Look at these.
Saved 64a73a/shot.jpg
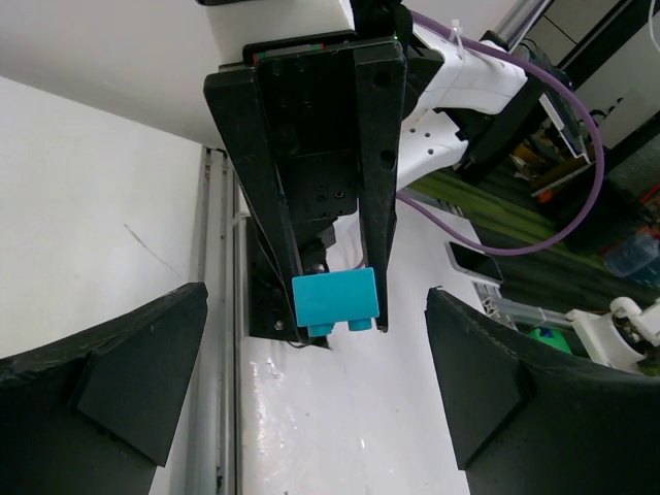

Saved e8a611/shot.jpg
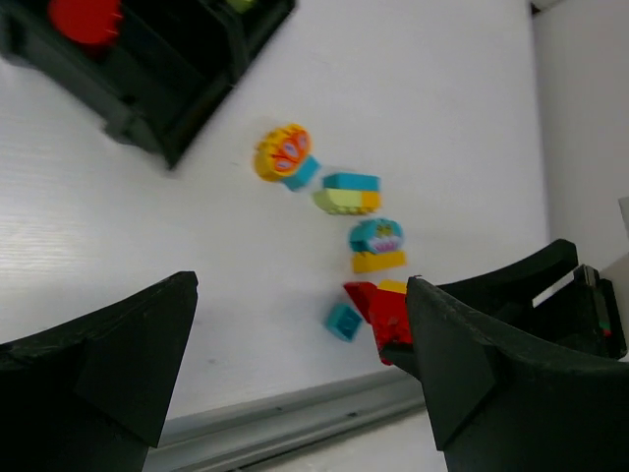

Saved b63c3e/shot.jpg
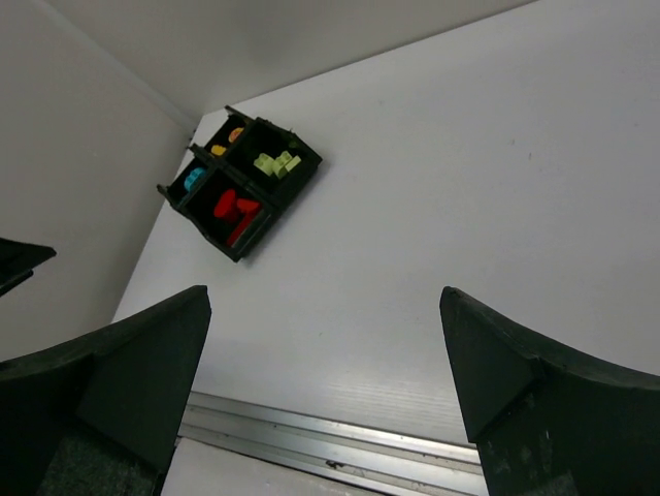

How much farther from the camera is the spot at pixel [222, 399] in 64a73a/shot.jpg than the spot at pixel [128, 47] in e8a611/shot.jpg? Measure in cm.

10.2 centimetres

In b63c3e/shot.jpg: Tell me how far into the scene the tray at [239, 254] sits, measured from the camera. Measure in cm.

around 71.1 centimetres

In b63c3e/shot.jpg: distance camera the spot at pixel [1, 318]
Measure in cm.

around 75.8 centimetres

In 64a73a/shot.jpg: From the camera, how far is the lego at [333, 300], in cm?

around 15.6 centimetres

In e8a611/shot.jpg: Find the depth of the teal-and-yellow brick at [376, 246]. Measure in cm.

around 45.5 centimetres

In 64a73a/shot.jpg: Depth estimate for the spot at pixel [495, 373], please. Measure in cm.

around 8.6 centimetres

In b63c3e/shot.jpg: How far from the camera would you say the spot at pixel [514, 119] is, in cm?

around 58.6 centimetres

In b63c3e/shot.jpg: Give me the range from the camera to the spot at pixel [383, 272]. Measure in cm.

around 57.9 centimetres

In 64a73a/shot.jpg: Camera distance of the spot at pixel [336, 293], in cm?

around 15.6 centimetres

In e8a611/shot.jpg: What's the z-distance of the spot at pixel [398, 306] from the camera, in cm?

around 25.9 centimetres

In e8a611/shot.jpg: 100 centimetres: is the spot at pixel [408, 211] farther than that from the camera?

no

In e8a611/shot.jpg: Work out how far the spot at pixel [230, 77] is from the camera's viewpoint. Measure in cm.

around 35.8 centimetres

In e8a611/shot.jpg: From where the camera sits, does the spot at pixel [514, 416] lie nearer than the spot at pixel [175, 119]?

yes

